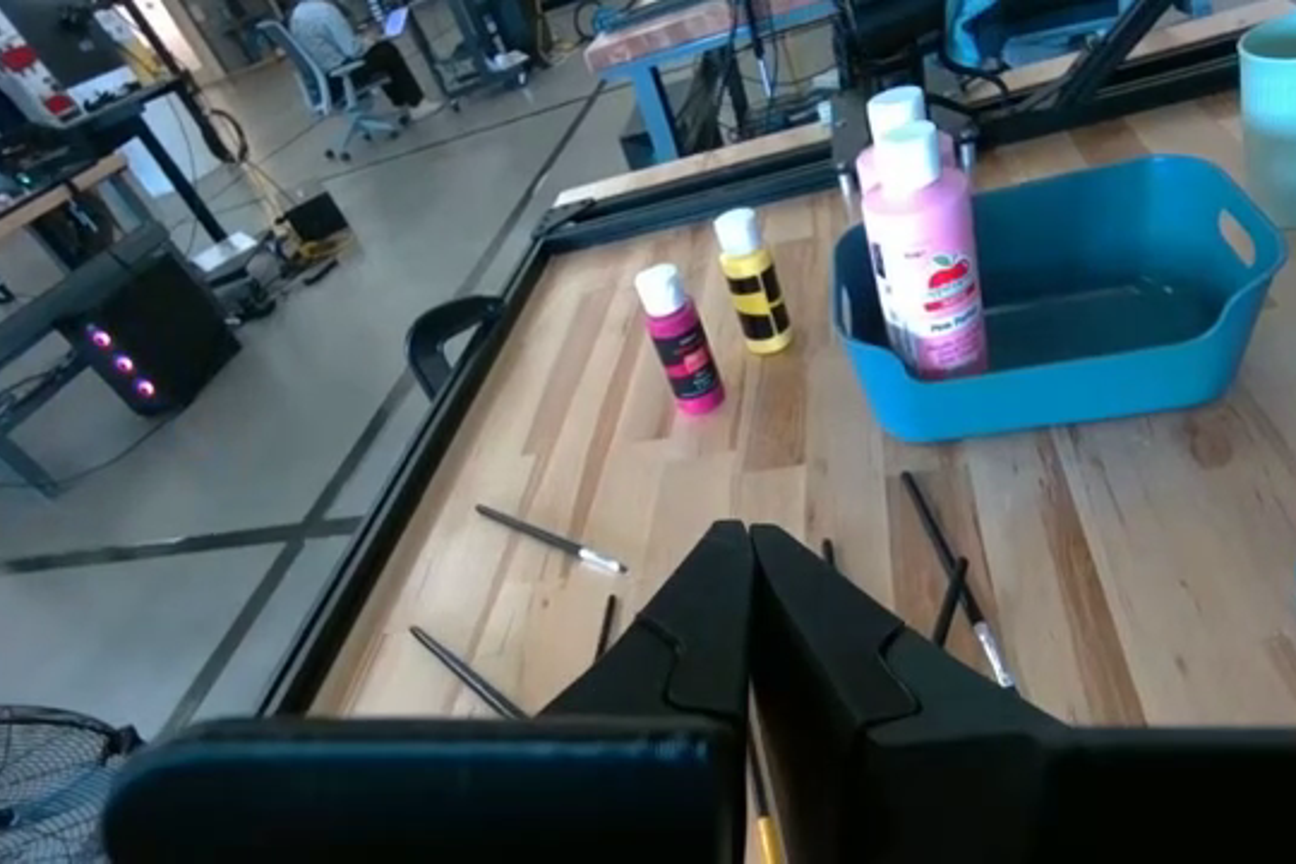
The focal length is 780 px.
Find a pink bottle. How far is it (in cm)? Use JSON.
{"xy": [678, 332], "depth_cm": 48.4}
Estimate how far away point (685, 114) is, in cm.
198.7
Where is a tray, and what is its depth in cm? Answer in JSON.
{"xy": [1124, 291], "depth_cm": 46.8}
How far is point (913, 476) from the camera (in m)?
0.417
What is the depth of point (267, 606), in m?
1.942
